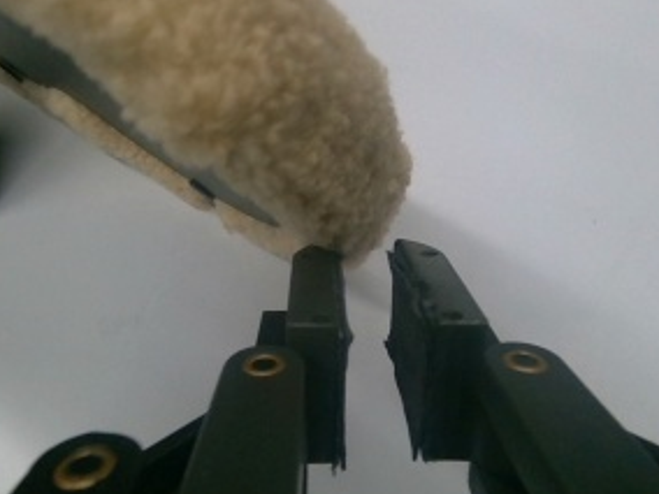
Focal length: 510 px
The point at (84, 309) is how far from the point at (590, 295), in inches? Tell me briefly. Answer: Looks like 6.4in.
For the point at (24, 219) and the point at (207, 390), how much farther from the camera is the first, in inches? Tell me briefly. Answer: 0.9in.
What's the range from the camera to the point at (59, 98), in inches? Tell me briefly. Answer: Around 6.9in.
